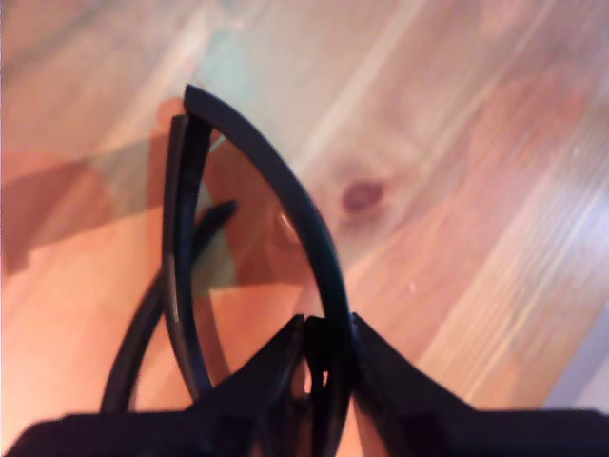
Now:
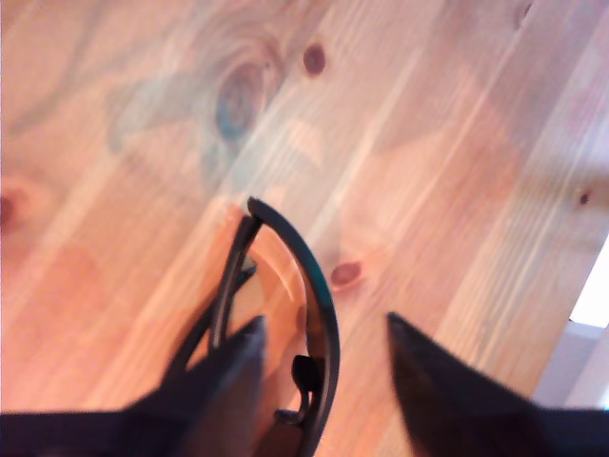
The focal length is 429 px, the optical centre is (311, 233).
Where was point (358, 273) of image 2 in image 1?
[378, 198]
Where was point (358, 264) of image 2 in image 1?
[380, 184]
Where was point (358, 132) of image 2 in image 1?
out of view
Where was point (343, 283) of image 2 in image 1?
[356, 209]
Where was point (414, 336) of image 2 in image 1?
on the gripper
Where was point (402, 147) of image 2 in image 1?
[463, 17]
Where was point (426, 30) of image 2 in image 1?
out of view
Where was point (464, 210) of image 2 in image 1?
[528, 127]
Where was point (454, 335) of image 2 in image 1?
[489, 293]
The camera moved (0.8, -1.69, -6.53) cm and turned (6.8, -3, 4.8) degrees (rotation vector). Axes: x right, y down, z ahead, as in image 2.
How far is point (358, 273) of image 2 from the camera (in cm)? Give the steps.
Same point in image 1: (378, 198)
Lens distortion: small
Corrected for the turn = (378, 198) rotated by (-6.8, 3, -4.8) degrees = (400, 242)
Shift in x = 400 − 358 = 42 px
Pixels from centre = 400 − 311 = 89 px
Depth = (focal length × move right − pixels from centre × move ahead) / shift = (429 × 0.8 − 89 × (-6.53)) / 42 = (343.2 − (-581.17)) / 42 = 924.37 / 42 = 22.0 cm
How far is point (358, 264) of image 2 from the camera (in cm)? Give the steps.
Same point in image 1: (380, 184)
Lens distortion: small
Corrected for the turn = (380, 184) rotated by (-6.8, 3, -4.8) degrees = (400, 228)
Shift in x = 400 − 358 = 42 px
Pixels from centre = 400 − 311 = 89 px
Depth = (focal length × move right − pixels from centre × move ahead) / shift = (429 × 0.8 − 89 × (-6.53)) / 42 = (343.2 − (-581.17)) / 42 = 924.37 / 42 = 22.0 cm
